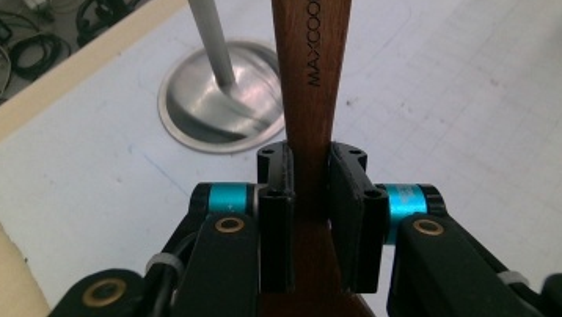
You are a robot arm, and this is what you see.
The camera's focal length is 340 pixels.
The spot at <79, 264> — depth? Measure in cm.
It's 28.0 centimeters away.

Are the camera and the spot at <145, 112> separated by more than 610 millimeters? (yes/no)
no

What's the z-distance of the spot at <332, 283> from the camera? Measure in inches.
The depth is 3.9 inches.

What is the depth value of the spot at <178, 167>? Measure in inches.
Roughly 12.5 inches.

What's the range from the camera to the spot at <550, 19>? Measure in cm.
37.3 centimeters or so.

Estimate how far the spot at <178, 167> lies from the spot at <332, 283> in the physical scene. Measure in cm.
It comes to 24.6 centimeters.

